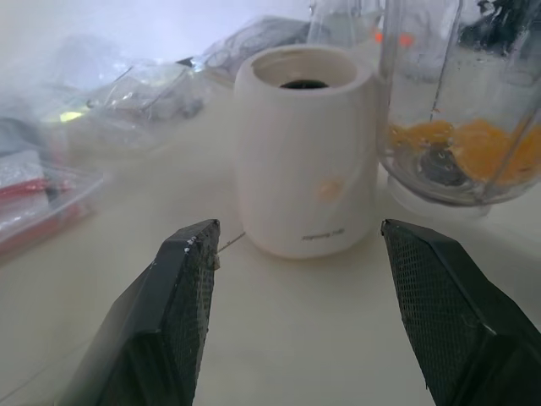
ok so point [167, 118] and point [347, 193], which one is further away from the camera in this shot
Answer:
point [167, 118]
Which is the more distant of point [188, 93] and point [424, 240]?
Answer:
point [188, 93]
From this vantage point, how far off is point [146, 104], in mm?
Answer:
approximately 481 mm
